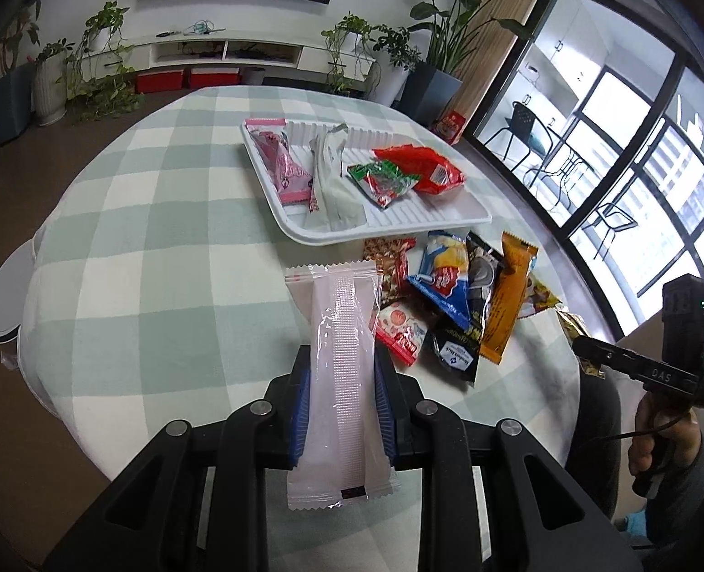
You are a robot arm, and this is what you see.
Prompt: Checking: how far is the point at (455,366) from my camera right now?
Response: 204 mm

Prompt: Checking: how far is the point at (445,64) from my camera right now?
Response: 1781 mm

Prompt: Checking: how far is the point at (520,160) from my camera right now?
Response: 2521 mm

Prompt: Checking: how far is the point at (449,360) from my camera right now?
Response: 207 mm

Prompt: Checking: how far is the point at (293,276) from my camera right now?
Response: 140 mm

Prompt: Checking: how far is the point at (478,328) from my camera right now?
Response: 209 mm

